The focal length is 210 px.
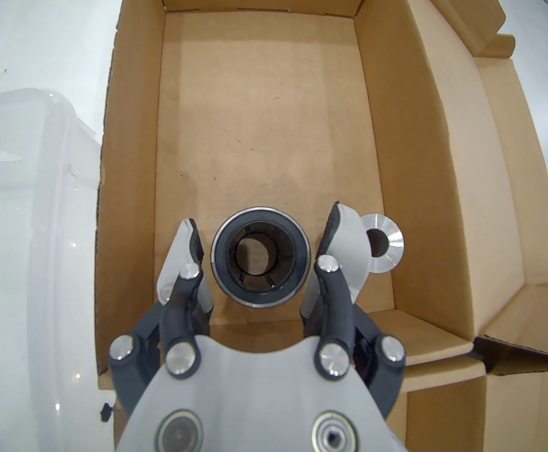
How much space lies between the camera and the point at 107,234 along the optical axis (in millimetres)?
110

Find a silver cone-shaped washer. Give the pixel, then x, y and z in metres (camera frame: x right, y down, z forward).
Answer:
(385, 252), at (0.076, 0.022, 0.127)

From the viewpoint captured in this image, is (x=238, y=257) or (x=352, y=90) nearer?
(x=238, y=257)

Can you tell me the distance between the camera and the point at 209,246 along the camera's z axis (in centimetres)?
17.1

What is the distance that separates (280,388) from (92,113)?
0.836ft

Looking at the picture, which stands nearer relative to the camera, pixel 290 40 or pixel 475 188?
pixel 475 188

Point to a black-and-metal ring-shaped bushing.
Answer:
(260, 269)

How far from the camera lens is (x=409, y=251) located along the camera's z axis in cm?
15.8

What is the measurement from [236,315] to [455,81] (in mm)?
266

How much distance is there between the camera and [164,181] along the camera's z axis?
0.17 metres

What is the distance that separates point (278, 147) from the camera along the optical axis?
0.19 meters

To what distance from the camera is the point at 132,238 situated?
0.442 ft

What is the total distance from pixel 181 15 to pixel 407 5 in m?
0.21

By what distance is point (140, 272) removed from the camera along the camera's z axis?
0.470 feet

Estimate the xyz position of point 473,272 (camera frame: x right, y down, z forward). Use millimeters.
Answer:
(129, 34, 116)

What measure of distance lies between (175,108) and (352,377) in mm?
222

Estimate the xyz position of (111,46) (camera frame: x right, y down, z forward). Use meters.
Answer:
(-0.157, -0.175, 0.192)

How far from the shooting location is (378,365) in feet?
0.20

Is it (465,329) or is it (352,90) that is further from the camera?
(352,90)
